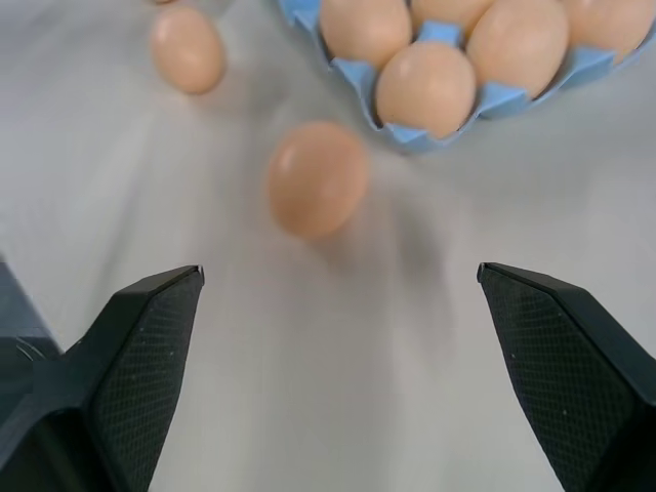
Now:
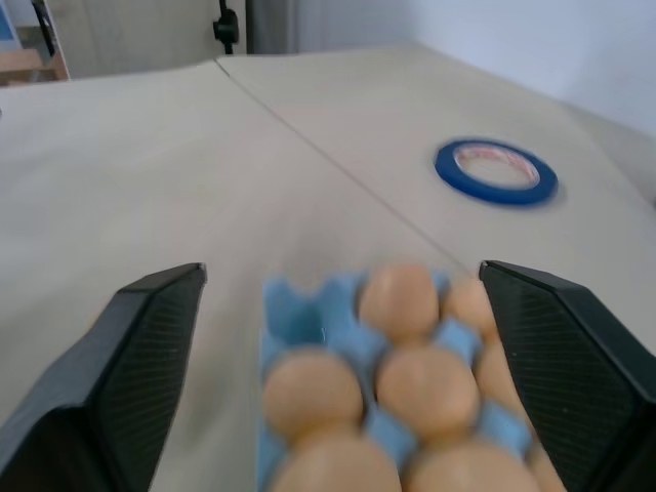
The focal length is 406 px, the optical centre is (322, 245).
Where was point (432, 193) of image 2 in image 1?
out of view
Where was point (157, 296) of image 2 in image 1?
on the gripper
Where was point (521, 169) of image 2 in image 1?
out of view
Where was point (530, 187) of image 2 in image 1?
out of view
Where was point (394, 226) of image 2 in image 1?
out of view
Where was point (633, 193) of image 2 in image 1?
out of view
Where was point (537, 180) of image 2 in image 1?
out of view
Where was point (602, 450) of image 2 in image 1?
on the gripper
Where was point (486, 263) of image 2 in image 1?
on the gripper
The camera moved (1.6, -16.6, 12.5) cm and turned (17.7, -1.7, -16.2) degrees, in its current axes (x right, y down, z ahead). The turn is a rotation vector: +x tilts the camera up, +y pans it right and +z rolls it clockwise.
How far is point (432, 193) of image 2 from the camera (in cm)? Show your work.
In image 1: out of view, so can't triangulate
Estimated depth ≈ 38.3 cm
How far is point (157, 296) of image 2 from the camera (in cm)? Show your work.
In image 1: it moves with the camera, so can't triangulate
Estimated depth ≈ 7.4 cm
